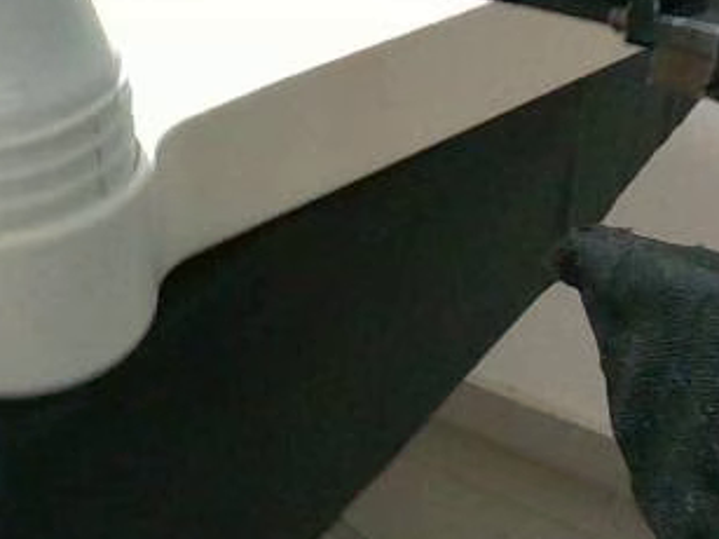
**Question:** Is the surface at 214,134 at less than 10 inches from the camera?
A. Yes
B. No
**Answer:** A. Yes

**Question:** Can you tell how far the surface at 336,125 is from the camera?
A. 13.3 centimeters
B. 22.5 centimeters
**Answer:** B. 22.5 centimeters

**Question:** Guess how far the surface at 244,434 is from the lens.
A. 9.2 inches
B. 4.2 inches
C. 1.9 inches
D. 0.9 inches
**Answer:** A. 9.2 inches

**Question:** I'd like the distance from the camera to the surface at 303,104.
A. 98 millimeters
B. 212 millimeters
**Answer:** B. 212 millimeters

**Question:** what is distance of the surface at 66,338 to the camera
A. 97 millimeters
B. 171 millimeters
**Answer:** B. 171 millimeters

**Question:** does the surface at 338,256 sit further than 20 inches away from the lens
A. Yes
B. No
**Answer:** B. No

